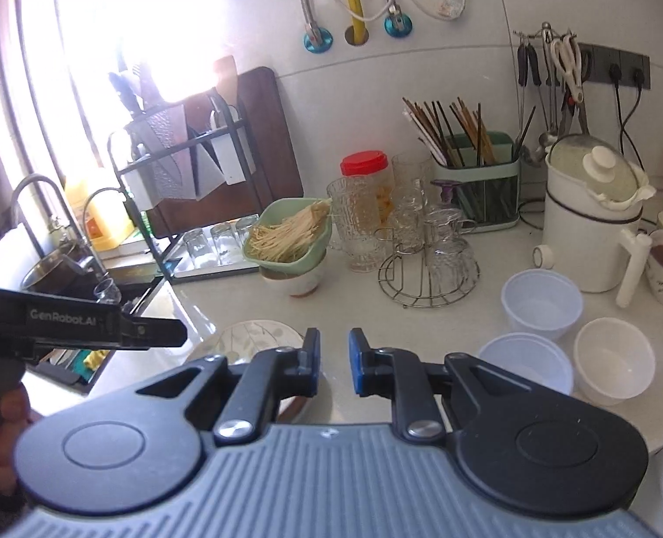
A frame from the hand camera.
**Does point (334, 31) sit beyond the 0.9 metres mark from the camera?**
Nope.

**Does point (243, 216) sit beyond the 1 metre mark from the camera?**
Nope.

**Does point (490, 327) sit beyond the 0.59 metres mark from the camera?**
Nope.

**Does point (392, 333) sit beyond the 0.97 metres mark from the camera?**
Nope.

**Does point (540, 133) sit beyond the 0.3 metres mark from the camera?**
Yep.

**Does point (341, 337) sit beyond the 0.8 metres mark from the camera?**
Nope.

